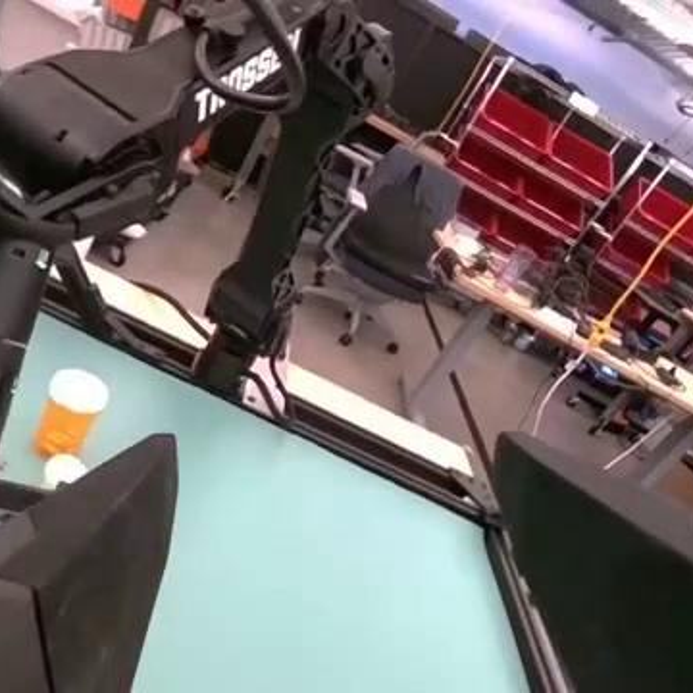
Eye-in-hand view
Measured from the fingertips, the white cap at pixel (76, 387) is 16.7 inches away.
